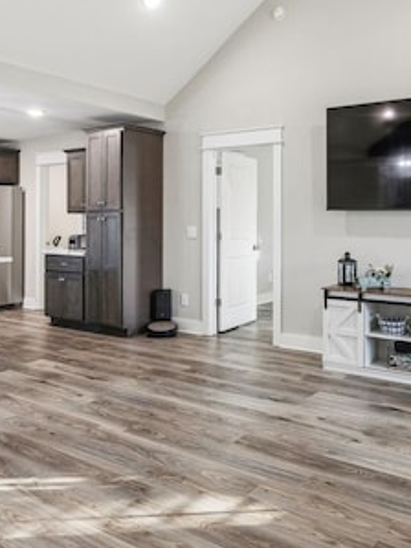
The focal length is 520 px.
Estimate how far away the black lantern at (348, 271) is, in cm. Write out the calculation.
Endpoints: (348, 251), (348, 287)
Physical size ≈ 32.4 cm
Apparent size = 287 - 251 = 36 px
Depth = focal length × physical size / apparent size = 520 × 32.4 / 36 = 468.0 cm
